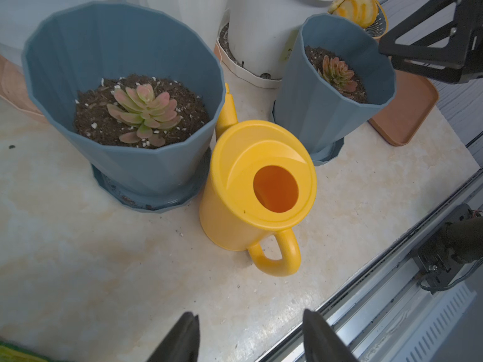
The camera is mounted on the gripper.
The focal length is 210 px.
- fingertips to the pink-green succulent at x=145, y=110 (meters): 0.18
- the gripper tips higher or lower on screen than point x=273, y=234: lower
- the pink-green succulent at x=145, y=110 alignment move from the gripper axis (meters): 0.09 to the left; 0.07 up
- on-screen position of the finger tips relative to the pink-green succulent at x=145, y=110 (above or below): below
